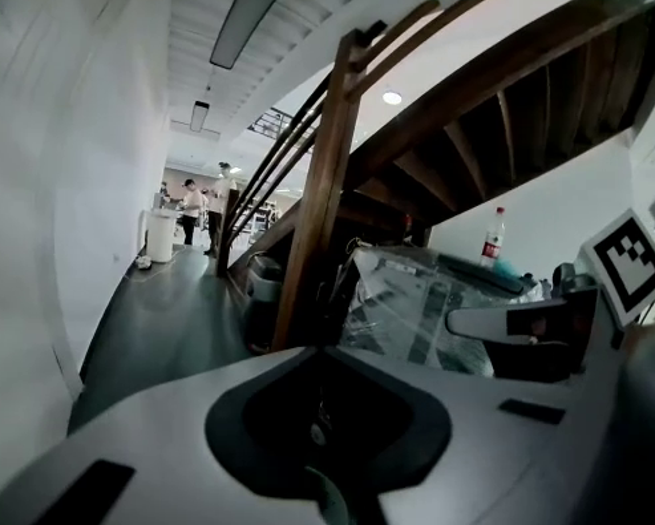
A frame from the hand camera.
est. distance pixel (292,64) to pixel (343,91) (centimetres): 104
distance from camera to pixel (292,64) (centimetres): 133
pixel (362,289) depth from viewpoint (centimetres): 77
camera depth of pixel (464,265) (centimetres): 55
estimated depth of pixel (356,328) (centimetres): 75
camera-nearest of pixel (343,91) and pixel (318,117): pixel (343,91)
measured distance pixel (318,117) to pixel (464,265) (centimetres): 126
pixel (303,257) z-depth (centimetres): 103
